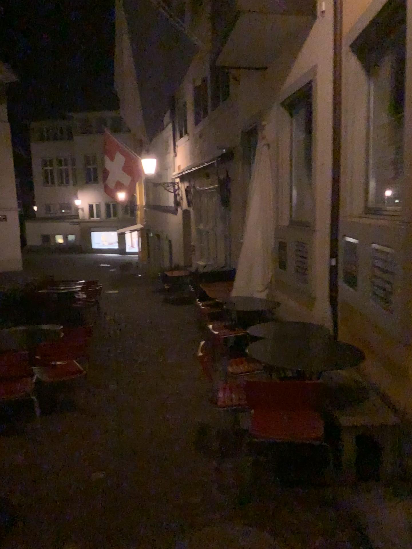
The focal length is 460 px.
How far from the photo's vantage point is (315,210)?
4879mm

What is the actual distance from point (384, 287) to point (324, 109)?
233cm

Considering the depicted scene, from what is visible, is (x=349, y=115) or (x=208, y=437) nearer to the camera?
(x=208, y=437)

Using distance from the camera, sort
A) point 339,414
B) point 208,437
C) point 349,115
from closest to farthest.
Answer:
point 339,414 < point 208,437 < point 349,115

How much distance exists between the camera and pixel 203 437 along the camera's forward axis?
3.55m

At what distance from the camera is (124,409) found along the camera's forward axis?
14.1 feet

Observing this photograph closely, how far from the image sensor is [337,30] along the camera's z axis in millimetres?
4184

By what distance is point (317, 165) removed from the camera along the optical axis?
4.81 m

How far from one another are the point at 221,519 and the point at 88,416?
78.0 inches

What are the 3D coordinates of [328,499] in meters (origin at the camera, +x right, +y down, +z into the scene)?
(0.71, 1.34, 2.66)

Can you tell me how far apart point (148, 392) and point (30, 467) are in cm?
165

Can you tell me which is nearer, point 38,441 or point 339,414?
point 339,414

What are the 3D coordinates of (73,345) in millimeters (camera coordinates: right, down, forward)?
(-1163, 676, 4035)

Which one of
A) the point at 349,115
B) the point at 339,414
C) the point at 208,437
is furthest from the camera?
the point at 349,115

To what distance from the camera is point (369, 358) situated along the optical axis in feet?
11.3

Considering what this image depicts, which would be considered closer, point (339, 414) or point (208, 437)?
point (339, 414)

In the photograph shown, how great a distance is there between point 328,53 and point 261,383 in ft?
11.2

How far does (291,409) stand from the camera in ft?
8.28

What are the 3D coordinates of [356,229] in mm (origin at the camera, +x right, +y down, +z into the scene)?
(1212, -313, 3676)

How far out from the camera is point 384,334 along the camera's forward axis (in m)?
3.07

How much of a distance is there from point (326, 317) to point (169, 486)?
2564mm

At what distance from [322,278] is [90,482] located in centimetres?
297

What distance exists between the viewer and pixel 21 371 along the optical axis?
3586 mm
